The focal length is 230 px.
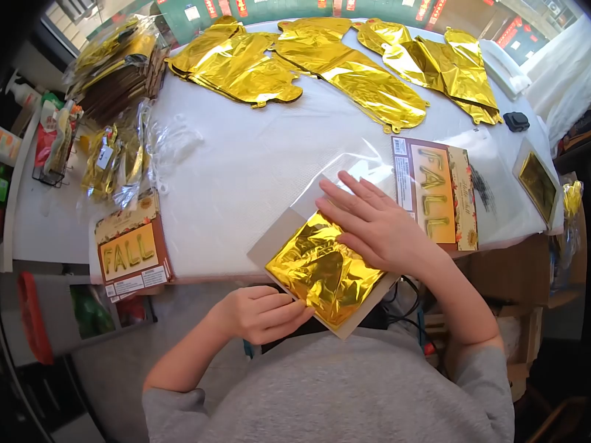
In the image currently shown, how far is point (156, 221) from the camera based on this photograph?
343 mm

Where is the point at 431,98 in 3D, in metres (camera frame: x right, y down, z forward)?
(0.268, -0.258, 0.354)

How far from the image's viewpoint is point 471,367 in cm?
20.2

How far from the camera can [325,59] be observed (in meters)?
0.379

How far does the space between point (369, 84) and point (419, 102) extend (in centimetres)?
10.2

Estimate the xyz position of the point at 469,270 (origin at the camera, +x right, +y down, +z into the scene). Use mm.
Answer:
(709, 194, 716)

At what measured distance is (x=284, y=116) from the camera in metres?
0.362

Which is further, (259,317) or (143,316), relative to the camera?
(143,316)

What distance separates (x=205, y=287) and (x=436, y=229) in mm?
1066

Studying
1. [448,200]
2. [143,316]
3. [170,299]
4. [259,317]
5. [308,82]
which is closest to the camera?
[259,317]

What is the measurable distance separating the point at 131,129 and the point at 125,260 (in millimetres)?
246

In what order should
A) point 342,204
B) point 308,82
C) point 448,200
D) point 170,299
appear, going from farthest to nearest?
point 170,299
point 308,82
point 448,200
point 342,204

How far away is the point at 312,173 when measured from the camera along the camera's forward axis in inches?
13.58

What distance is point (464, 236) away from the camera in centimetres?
30.6

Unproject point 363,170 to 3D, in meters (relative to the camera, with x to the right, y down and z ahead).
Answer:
(0.102, -0.078, 0.331)

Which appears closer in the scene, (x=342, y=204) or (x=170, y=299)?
(x=342, y=204)

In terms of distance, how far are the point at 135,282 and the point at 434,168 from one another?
572mm

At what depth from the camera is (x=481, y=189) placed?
318 millimetres

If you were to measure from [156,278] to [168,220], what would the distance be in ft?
0.333

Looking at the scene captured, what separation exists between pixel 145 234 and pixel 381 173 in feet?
1.353

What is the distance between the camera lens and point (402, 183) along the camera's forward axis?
13.01 inches

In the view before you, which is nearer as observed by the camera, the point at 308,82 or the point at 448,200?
the point at 448,200

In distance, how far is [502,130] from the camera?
0.332 metres
